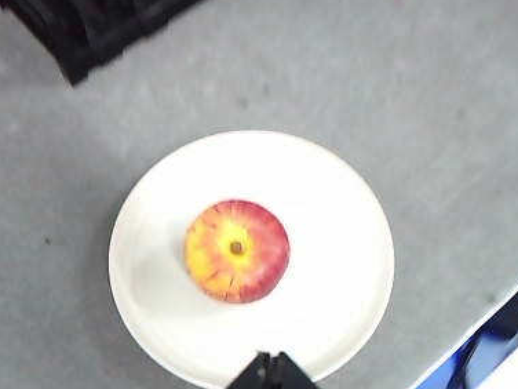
Measured across, the apple comes to 6.8 cm.
